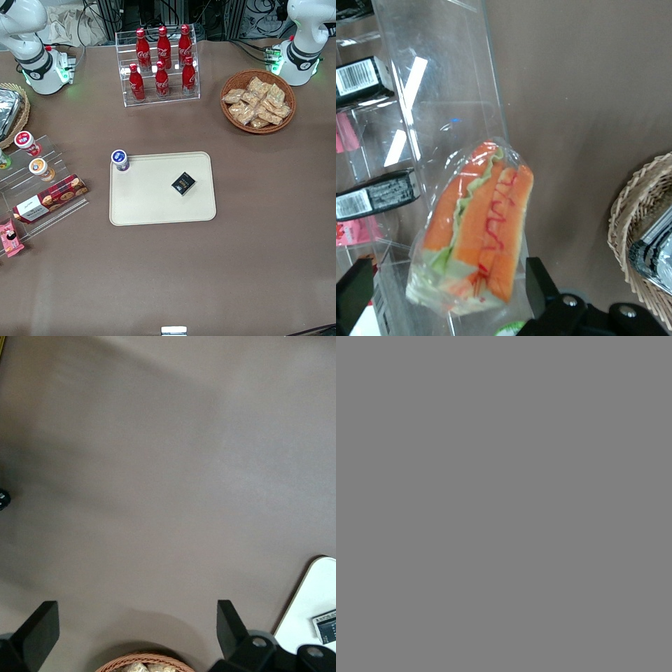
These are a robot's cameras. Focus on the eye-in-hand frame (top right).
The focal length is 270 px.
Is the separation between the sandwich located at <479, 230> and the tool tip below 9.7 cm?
Yes
